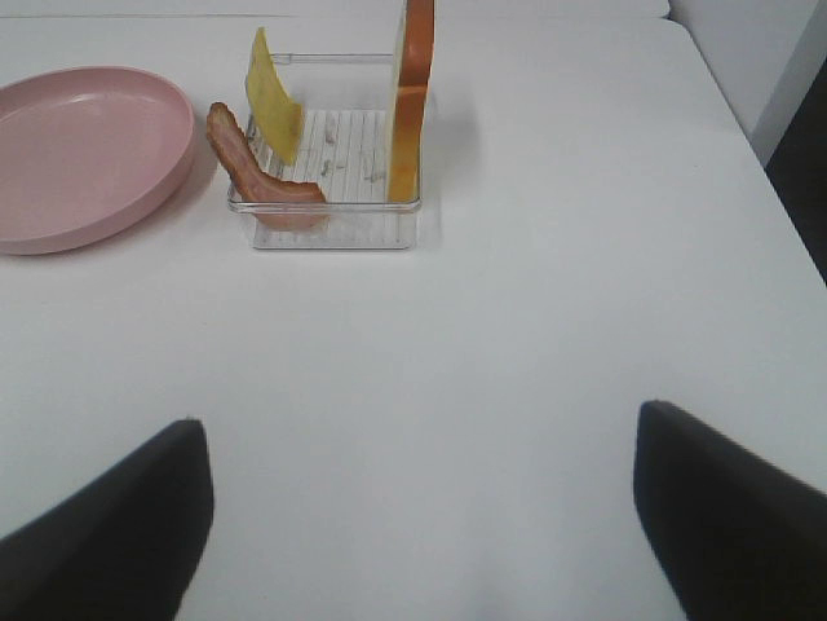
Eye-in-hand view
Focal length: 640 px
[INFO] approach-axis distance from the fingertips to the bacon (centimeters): 34.9
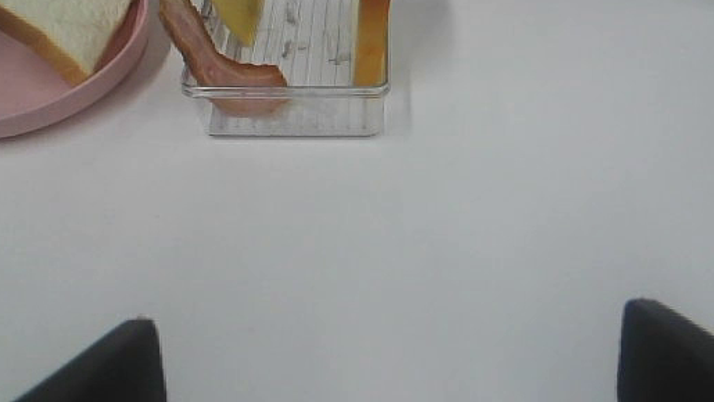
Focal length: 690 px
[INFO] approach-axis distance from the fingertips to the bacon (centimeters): 34.9
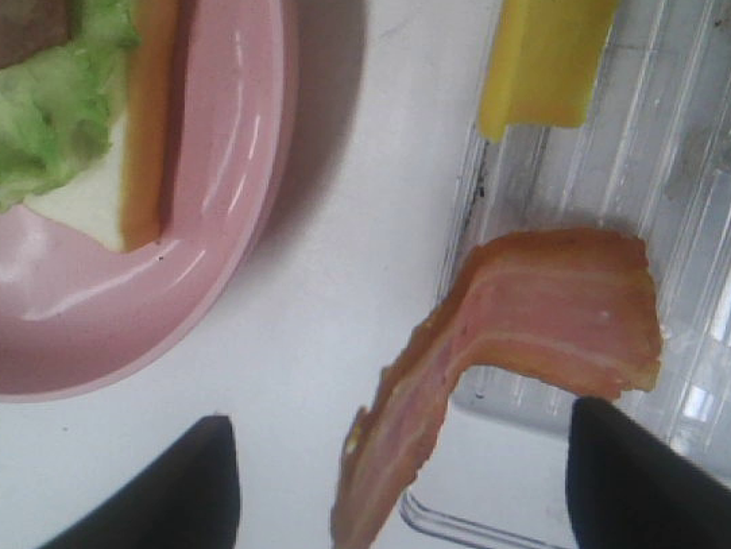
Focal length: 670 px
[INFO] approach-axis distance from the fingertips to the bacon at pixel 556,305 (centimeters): 7.3
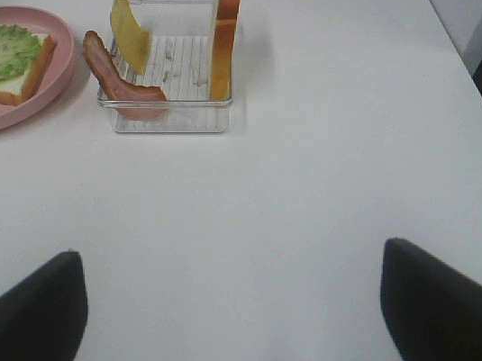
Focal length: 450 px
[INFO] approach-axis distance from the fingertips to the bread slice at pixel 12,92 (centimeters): 38.0
